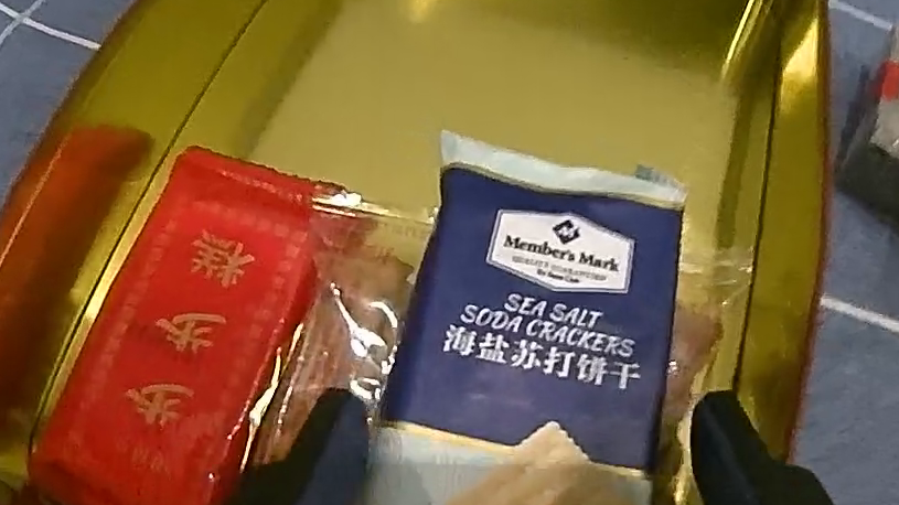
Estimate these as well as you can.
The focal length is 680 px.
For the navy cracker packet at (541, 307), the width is 5.2 centimetres.
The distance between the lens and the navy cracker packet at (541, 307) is 13.4 centimetres.
